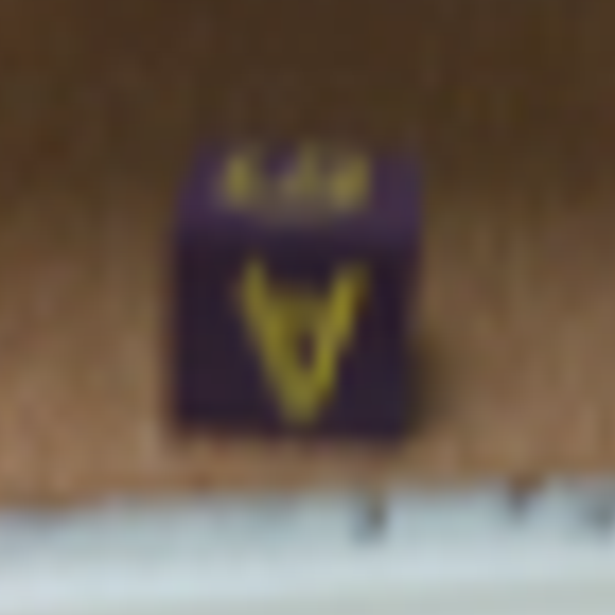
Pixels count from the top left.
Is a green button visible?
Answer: no
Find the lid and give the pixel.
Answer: no lid visible
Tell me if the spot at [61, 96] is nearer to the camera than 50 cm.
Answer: yes
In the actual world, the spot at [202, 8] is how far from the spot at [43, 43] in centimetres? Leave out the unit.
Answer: 4.7
